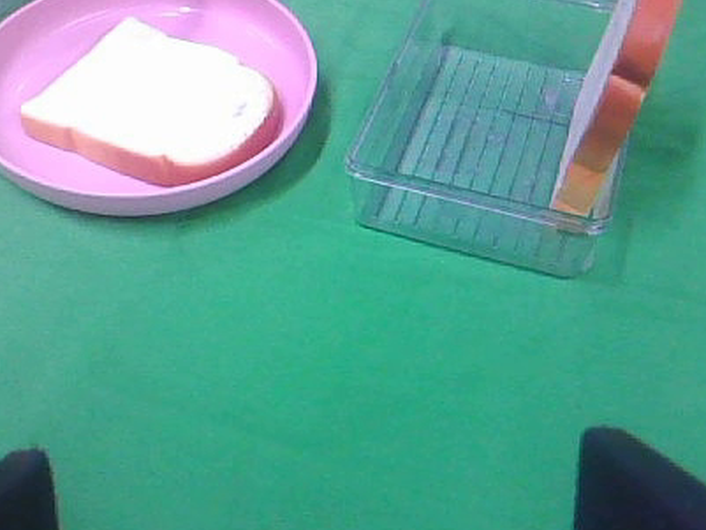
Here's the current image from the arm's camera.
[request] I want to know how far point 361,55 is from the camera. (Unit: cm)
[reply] 57 centimetres.
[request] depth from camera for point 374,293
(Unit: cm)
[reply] 45 centimetres.
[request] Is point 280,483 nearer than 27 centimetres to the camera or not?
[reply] No.
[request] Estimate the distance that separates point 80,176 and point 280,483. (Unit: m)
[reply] 0.22 metres.
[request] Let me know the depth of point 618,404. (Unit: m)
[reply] 0.41 metres.
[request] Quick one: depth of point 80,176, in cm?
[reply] 48 centimetres.
